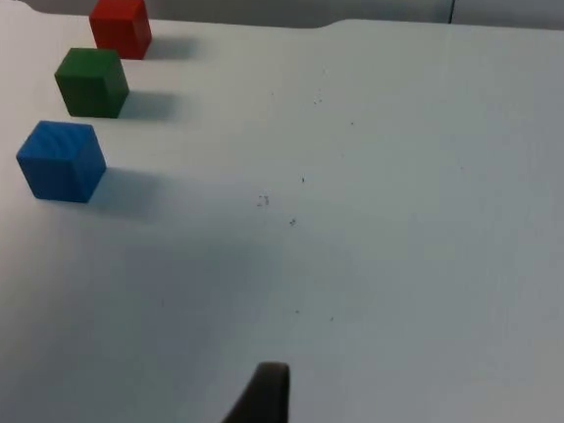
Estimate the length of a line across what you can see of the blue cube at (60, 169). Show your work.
True span ≈ 6.7 cm
Edge pixels: (58, 199), (64, 123)
Span in the image = √((64 − 58)² + (199 − 123)²) = 76 px
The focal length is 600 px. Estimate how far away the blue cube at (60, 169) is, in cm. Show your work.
Depth = focal length × true span / span in the image = 600 × 6.7 / 76 = 52.9 cm
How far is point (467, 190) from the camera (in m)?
0.55
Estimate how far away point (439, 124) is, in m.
0.61
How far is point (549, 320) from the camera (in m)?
0.46
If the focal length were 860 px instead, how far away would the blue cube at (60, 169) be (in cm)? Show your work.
Depth = focal length × true span / span in the image = 860 × 6.7 / 76 = 75.8 cm
